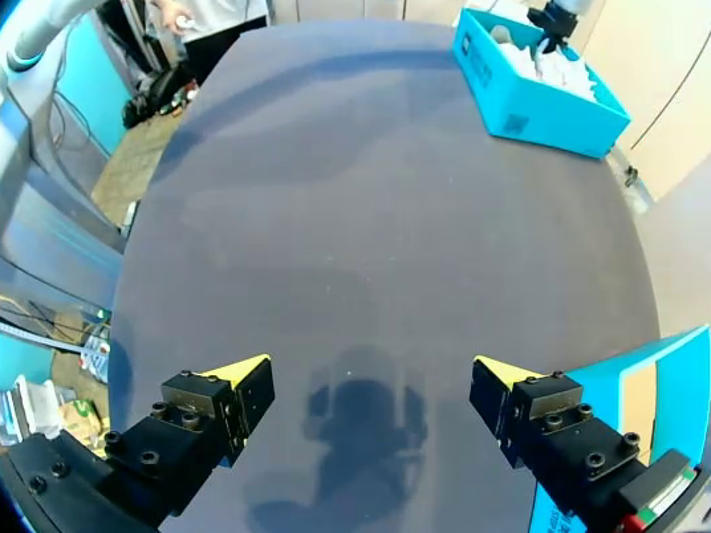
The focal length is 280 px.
- the spot at <459, 149>/the spot at <157, 324> farther from lens: The spot at <459, 149>
- which farther the spot at <171, 187> or the spot at <161, 292>: The spot at <171, 187>
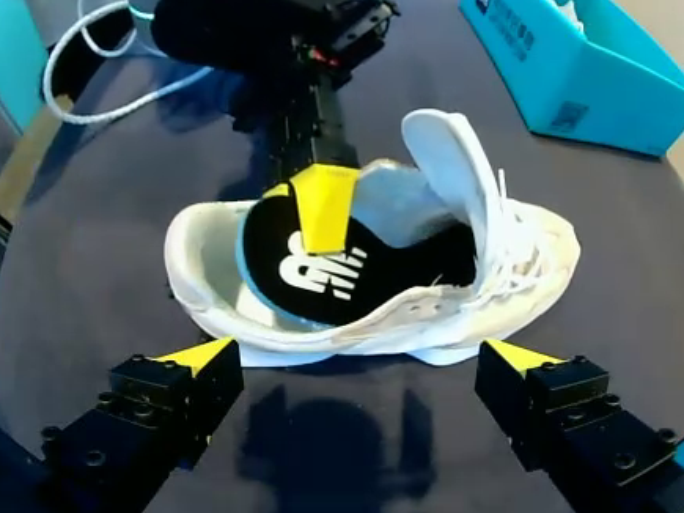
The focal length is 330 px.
- the spot at <514, 85>/the spot at <313, 189> farther from lens: The spot at <514, 85>
- which farther the spot at <353, 414> or the spot at <197, 357>: The spot at <353, 414>
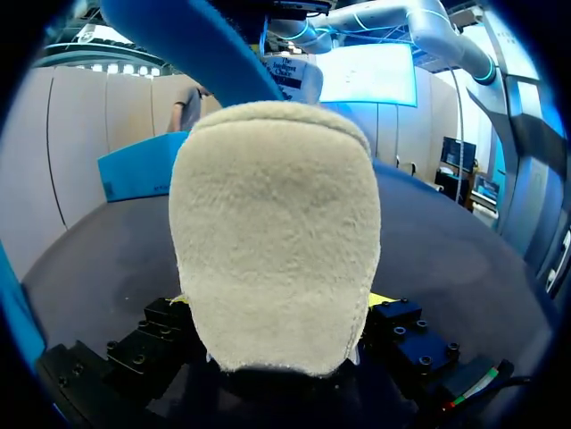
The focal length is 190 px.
- the spot at <402, 284>/the spot at <442, 183> farther from lens: The spot at <442, 183>
- which farther the spot at <431, 205> or the spot at <444, 222>: The spot at <431, 205>
